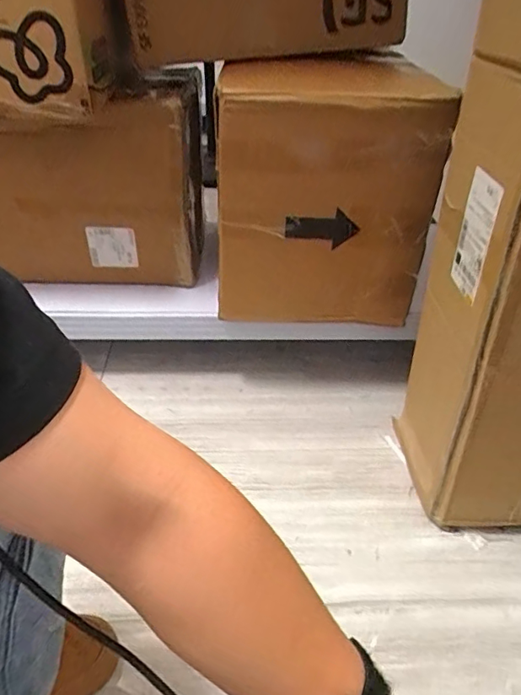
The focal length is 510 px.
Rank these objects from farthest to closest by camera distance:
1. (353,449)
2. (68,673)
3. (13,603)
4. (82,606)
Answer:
(353,449), (82,606), (68,673), (13,603)

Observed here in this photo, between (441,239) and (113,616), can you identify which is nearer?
(113,616)

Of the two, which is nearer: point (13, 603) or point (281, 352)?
point (13, 603)

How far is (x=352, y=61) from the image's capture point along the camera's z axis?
727mm

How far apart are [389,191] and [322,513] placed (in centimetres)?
45.1

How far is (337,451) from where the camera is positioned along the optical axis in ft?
2.594

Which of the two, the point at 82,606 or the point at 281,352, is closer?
the point at 82,606

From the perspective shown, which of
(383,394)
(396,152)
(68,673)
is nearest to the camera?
(68,673)

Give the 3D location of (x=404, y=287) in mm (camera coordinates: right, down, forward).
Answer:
(223, -93, 784)

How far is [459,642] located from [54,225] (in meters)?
0.820

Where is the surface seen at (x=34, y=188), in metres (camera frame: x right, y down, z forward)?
(-0.361, -0.254, 0.809)

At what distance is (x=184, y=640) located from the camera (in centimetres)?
26.1

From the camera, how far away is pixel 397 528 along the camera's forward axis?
0.682 metres

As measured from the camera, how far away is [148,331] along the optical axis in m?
0.867

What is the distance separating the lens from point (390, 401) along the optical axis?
34.58 inches

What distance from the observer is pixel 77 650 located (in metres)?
0.515

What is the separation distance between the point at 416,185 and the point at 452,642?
56.2 cm

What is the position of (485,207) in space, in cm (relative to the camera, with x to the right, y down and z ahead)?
(22.7, -14.1, 51.1)

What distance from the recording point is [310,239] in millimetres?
716

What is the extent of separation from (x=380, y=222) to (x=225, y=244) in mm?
224

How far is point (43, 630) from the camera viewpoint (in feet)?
1.424

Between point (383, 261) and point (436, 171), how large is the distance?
0.487ft

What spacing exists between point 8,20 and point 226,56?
0.961ft
